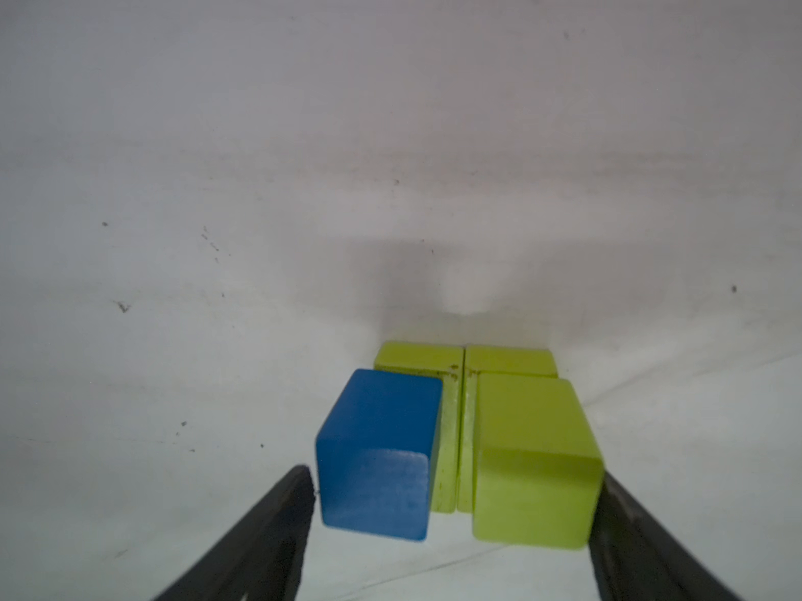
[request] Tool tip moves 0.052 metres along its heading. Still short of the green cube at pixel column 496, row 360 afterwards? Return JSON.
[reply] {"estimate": false}
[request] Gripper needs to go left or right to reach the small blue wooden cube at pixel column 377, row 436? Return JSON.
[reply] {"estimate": "left"}
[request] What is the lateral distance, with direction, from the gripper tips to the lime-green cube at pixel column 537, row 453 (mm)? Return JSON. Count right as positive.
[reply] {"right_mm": 22}
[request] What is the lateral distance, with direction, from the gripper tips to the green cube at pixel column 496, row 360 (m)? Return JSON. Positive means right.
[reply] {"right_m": 0.02}
